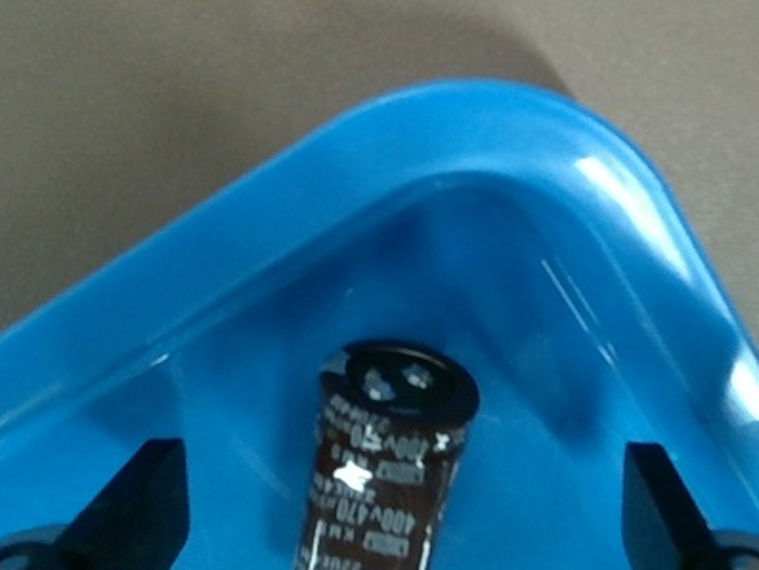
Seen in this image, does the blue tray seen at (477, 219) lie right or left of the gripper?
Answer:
Right
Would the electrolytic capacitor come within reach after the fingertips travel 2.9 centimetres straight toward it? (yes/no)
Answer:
No
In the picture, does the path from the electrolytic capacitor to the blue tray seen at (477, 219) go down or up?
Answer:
Up
